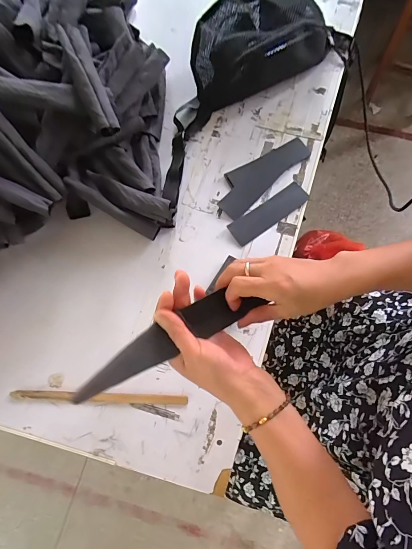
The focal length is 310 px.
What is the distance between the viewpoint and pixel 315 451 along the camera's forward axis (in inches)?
11.73

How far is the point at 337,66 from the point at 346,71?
0.073ft

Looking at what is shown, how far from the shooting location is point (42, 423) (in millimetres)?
482

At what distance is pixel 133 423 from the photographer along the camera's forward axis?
0.458m

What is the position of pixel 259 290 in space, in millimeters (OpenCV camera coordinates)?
(60, 22, 328)

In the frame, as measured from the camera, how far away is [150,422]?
1.490 ft

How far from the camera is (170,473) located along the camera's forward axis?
0.416m

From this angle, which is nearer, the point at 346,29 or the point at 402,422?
the point at 402,422

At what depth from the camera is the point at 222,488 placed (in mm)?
399

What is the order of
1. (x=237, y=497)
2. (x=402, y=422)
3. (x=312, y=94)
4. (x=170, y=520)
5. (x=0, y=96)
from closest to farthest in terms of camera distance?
(x=402, y=422) → (x=0, y=96) → (x=237, y=497) → (x=312, y=94) → (x=170, y=520)

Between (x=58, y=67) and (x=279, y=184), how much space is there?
37.2cm

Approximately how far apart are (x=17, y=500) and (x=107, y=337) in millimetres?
1162

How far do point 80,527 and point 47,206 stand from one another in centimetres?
120.0

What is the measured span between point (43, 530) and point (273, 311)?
4.500 feet

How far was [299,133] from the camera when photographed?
61.3cm

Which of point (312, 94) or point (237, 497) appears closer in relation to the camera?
point (237, 497)

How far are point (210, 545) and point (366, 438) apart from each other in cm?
102.9

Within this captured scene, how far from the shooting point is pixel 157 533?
40.64 inches

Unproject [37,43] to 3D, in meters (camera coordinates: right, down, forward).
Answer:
(-0.232, -0.320, 0.579)

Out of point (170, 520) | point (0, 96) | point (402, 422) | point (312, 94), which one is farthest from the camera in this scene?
point (170, 520)

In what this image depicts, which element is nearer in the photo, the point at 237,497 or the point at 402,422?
the point at 402,422

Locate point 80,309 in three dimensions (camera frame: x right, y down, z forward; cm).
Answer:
(-19.9, 6.9, 55.3)

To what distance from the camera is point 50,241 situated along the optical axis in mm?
604
